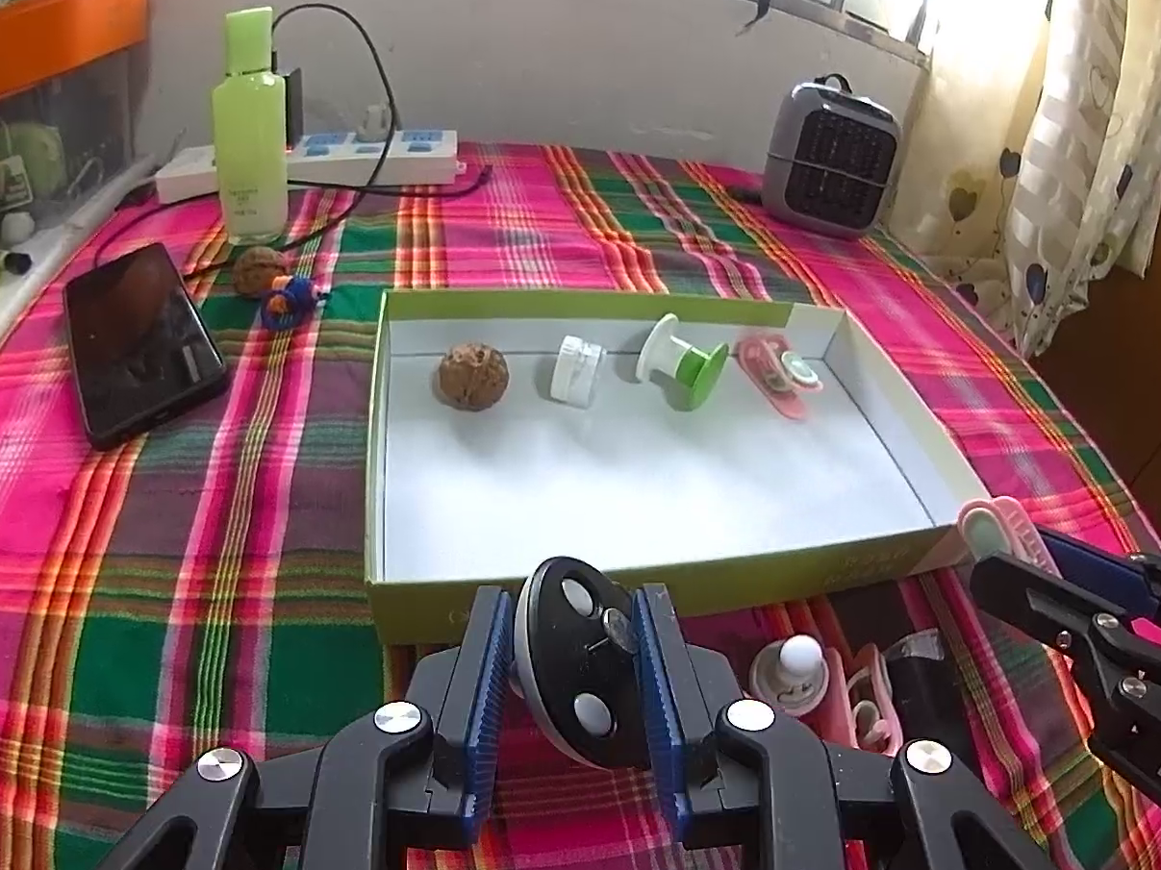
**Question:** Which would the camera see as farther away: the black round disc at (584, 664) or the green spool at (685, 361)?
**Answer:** green spool

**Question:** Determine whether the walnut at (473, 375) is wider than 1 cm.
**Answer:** Yes.

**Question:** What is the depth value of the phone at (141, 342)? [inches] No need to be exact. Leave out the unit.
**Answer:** 9

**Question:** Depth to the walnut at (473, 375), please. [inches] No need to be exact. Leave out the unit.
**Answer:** 9

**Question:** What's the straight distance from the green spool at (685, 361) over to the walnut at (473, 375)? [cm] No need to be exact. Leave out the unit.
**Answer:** 9

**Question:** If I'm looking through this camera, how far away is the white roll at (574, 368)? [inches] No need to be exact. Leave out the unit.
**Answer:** 9

